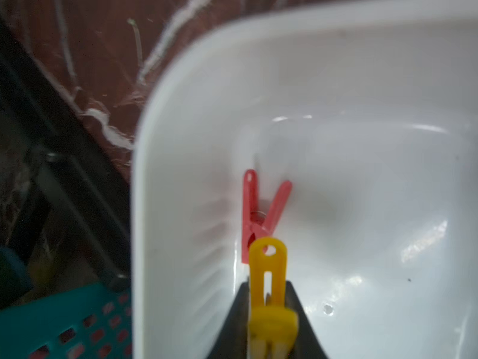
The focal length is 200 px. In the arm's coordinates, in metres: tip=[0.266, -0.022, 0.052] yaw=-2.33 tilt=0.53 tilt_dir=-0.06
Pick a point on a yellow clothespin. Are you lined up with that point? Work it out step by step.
Yellow clothespin: at (268, 267)
Where the gripper would land: (285, 257)
Offset right in the image ≈ 0.006 m, ignoring height (the point only appears left of the landing spot because of the viewpoint)
Offset up in the image ≈ 0.018 m, ignoring height (the point only appears below the landing spot because of the viewpoint)
Image right, in the arm's axes = (cos(yaw), sin(yaw)) = (cos(-2.33), sin(-2.33)) = (-0.688, -0.725)
Image up, in the arm's axes = (-sin(yaw), cos(yaw)) = (0.725, -0.688)
Move = offset right × image right + offset up × image up = 0.006 × (-0.688, -0.725) + 0.018 × (0.725, -0.688) = (0.009, -0.017) m
Goal = tip + move = (0.266, -0.022) + (0.009, -0.017) = (0.275, -0.039) m
Length of the move = √(0.009² + (-0.017)²) = 0.019 m
Lined up (within 0.02 m)? 0.019 < 0.02, so yes
